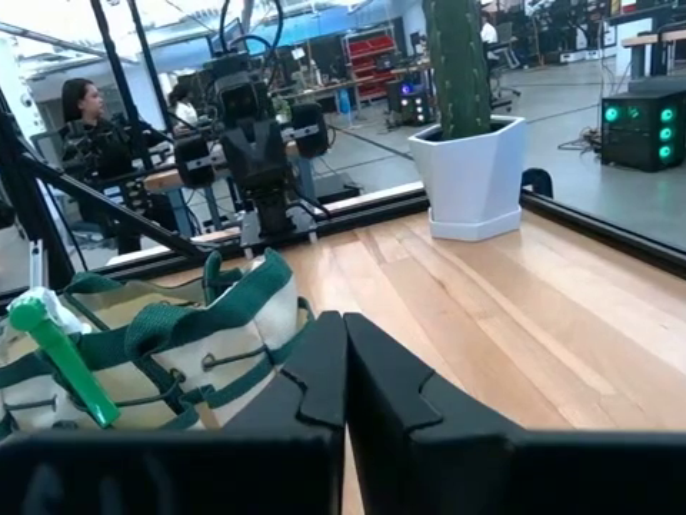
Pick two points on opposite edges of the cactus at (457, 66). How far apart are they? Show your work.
Actual size ≈ 6.3 cm
Edges: (434, 70), (487, 63)
Size in the image = √((487 - 434)² + (70 - 63)²) = 53 px
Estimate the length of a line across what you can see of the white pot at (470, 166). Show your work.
Actual size ≈ 13.2 cm
Edges: (468, 137), (483, 238)
Size in the image = √((483 - 468)² + (238 - 137)²) = 102 px
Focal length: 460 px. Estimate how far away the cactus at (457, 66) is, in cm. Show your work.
Depth = focal length · actual size / size in the image = 460 · 6.3 / 53 = 54.7 cm
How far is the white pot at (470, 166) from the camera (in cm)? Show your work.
Depth = focal length · actual size / size in the image = 460 · 13.2 / 102 = 59.5 cm
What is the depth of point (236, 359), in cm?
25.1
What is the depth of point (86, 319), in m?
0.289
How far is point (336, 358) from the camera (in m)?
0.079
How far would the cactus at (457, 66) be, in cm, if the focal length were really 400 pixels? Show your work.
Depth = focal length · actual size / size in the image = 400 · 6.3 / 53 = 47.5 cm
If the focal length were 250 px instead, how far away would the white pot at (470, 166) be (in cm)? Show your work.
Depth = focal length · actual size / size in the image = 250 · 13.2 / 102 = 32.4 cm
